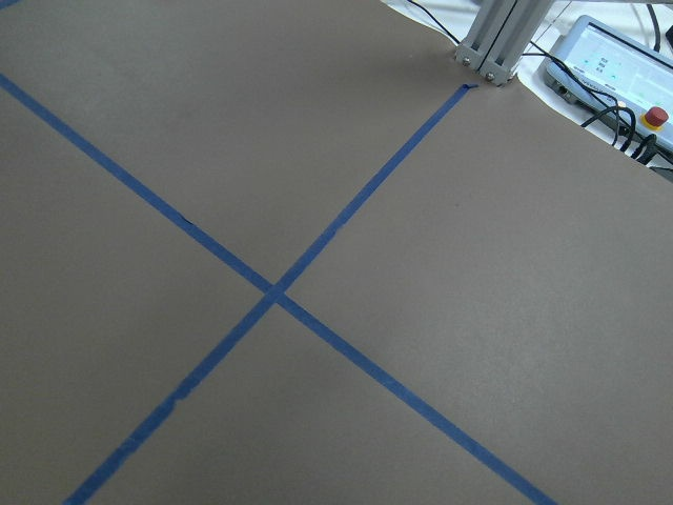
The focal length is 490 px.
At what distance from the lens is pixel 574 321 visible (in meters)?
0.419

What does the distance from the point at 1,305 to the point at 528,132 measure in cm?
51.3

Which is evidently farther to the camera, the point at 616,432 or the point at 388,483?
the point at 616,432

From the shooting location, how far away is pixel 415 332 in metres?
0.382

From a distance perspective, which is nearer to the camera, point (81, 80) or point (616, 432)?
point (616, 432)

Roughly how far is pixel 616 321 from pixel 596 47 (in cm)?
57.7

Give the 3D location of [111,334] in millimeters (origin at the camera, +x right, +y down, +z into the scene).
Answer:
(-155, 57, 334)

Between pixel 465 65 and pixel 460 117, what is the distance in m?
0.085

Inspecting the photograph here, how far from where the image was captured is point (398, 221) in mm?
435

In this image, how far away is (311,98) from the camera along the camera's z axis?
0.494 m

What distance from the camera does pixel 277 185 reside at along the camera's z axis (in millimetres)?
428

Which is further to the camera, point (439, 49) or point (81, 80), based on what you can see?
point (439, 49)

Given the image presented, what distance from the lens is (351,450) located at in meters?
0.327

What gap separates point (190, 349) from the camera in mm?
339

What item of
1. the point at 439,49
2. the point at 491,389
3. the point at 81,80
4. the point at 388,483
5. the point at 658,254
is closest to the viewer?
the point at 388,483

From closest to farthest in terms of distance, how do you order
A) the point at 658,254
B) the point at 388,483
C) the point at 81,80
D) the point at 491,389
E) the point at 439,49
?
1. the point at 388,483
2. the point at 491,389
3. the point at 81,80
4. the point at 658,254
5. the point at 439,49

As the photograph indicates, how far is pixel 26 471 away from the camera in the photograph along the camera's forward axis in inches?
11.14

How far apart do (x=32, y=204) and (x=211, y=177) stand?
13.7cm

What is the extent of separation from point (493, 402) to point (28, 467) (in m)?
0.310

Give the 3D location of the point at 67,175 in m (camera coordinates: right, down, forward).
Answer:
(-0.217, -0.061, 0.391)

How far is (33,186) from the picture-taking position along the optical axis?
0.380 metres

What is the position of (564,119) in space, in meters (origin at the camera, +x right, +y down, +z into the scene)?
(0.261, -0.151, 0.560)

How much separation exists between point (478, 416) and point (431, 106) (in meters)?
0.324
